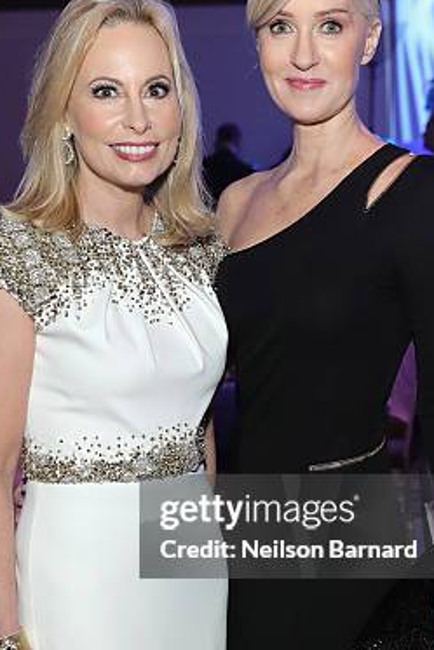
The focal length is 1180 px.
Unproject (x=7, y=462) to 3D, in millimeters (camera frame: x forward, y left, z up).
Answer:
(1687, 299, -197)

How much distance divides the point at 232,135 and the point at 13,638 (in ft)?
23.1

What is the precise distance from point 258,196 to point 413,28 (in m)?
8.34

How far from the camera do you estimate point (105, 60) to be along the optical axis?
172 cm

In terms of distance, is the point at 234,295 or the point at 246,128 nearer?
the point at 234,295

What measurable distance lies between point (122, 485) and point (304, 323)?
366 mm

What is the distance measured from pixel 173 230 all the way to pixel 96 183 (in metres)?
0.17

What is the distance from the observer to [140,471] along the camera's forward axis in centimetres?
175

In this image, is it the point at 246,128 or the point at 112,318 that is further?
the point at 246,128

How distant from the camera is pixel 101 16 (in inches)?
67.6

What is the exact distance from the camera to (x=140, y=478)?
1757mm

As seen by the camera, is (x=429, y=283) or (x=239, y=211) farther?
(x=239, y=211)

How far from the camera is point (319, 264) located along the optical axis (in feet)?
5.89

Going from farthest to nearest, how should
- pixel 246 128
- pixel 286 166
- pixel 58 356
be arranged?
pixel 246 128 → pixel 286 166 → pixel 58 356

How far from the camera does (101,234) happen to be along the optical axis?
1821 millimetres

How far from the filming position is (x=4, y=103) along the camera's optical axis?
1089 cm

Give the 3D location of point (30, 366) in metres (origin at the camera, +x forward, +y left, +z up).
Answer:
(1.67, 0.26, -0.06)

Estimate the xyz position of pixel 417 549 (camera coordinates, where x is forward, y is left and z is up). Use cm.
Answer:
(190, -32, -36)

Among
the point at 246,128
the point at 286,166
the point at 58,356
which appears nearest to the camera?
the point at 58,356

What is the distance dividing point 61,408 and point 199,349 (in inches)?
9.4

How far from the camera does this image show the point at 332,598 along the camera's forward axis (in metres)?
1.87

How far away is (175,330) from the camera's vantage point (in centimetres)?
180

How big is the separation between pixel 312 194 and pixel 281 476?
0.45 meters
